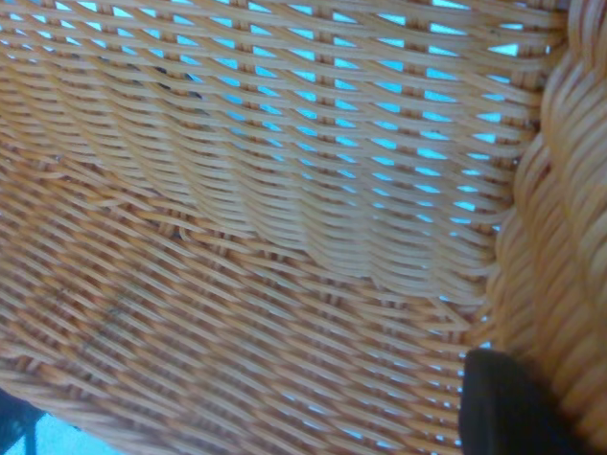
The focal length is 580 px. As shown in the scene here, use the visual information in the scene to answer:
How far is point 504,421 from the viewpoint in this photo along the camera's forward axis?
9.4 cm

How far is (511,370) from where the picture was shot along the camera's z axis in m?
0.109

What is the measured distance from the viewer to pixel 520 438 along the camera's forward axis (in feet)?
0.295

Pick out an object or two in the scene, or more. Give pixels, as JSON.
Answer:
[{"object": "brown basket", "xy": [236, 238]}]

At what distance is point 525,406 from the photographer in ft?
0.321

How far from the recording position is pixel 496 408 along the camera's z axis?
0.324ft
